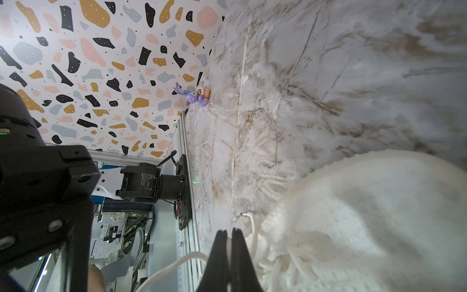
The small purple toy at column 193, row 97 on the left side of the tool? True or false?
true
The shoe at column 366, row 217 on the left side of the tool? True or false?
false
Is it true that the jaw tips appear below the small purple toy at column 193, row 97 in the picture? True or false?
true
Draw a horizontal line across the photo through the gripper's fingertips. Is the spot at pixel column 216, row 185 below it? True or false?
false
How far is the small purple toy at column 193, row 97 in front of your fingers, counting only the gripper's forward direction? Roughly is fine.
37 centimeters
